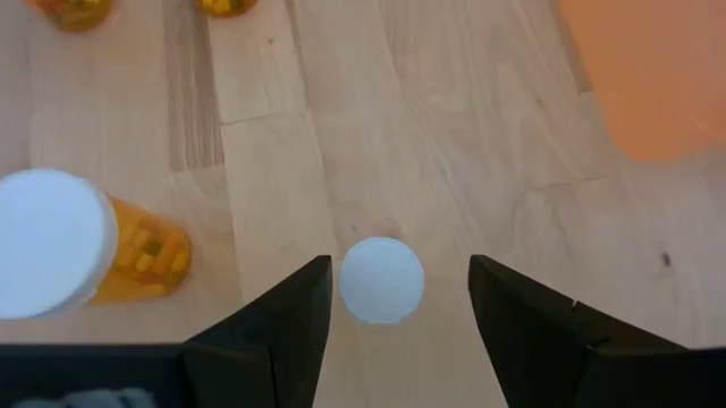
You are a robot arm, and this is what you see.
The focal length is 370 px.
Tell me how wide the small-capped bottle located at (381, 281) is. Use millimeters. 25 mm.
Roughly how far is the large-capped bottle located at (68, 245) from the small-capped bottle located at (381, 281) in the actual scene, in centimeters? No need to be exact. 9 cm.
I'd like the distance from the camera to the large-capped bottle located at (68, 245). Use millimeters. 108 mm.
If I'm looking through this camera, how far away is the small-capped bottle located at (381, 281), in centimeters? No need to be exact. 11 cm.
